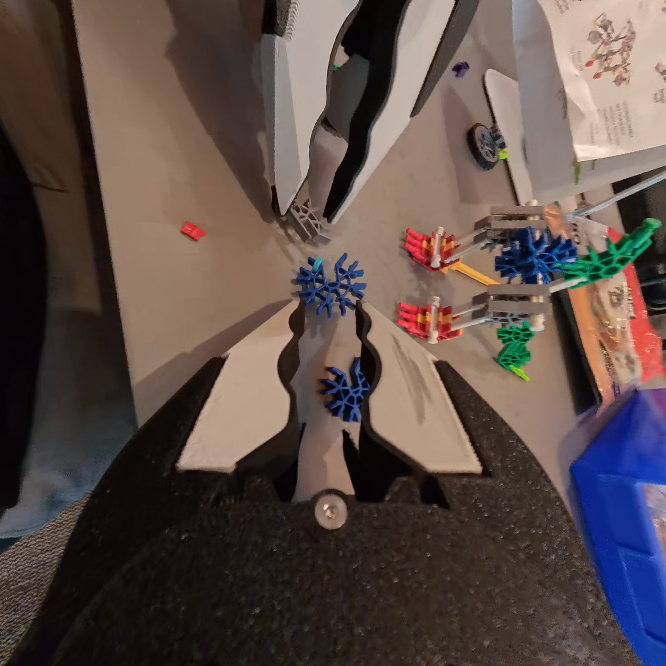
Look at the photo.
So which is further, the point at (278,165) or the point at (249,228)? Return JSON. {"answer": "point at (249,228)"}
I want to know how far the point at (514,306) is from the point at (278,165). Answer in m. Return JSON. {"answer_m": 0.138}
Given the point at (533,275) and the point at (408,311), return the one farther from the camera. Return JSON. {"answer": "point at (408,311)"}
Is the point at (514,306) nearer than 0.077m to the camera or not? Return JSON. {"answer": false}
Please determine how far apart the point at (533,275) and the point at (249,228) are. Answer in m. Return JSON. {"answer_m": 0.156}
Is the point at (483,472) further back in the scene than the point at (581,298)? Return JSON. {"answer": false}
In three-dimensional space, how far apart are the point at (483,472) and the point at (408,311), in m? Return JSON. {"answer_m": 0.140}
